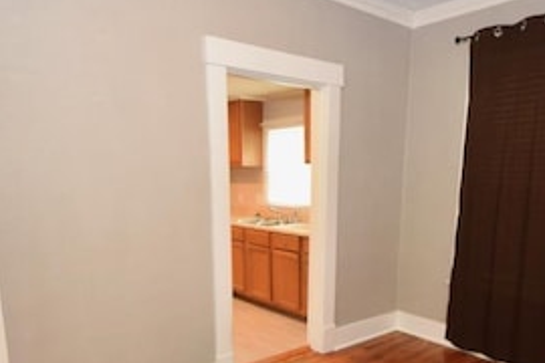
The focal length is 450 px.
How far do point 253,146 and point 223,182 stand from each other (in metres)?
3.09

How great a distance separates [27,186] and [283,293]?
2.73m

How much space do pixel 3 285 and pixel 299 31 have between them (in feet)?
7.51

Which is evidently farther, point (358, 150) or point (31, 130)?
point (358, 150)

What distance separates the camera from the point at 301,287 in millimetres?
4212

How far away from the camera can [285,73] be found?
3081 mm

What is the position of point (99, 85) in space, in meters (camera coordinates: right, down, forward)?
(-0.83, -0.43, 2.48)

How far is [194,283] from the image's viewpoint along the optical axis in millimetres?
2786

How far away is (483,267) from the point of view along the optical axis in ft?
10.4

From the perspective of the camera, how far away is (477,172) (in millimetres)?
3279

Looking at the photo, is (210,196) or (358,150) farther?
(358,150)

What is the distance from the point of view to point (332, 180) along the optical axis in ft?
11.2

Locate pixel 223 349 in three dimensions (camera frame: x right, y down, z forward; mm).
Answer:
(-313, 1141, 2875)

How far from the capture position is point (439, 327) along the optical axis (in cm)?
355

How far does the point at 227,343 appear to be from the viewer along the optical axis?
2891mm

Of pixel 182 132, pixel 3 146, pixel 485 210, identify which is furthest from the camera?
pixel 485 210

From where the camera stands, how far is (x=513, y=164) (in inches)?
121

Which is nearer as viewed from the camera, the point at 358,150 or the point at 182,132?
the point at 182,132

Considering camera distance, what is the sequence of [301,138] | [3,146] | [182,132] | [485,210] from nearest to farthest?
[3,146] < [182,132] < [485,210] < [301,138]

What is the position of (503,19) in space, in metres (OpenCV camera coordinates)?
(1.64, -1.09, 3.25)

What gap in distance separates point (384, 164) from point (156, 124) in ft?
6.29

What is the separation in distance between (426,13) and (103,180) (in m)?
2.77

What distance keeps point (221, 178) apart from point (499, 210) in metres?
1.99
